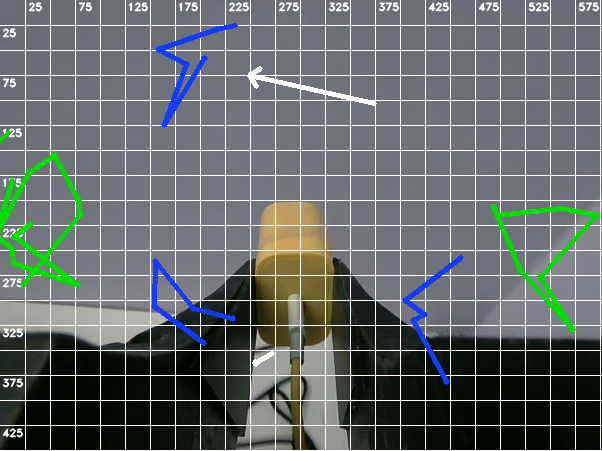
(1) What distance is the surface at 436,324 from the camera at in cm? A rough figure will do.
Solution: 73 centimeters.
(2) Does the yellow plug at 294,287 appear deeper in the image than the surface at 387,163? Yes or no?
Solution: No.
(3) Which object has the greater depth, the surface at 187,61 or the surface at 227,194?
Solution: The surface at 227,194.
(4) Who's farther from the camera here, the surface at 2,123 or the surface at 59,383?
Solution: The surface at 2,123.
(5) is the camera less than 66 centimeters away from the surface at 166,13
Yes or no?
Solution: Yes.
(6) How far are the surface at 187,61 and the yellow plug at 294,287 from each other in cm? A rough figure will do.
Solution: 32 centimeters.
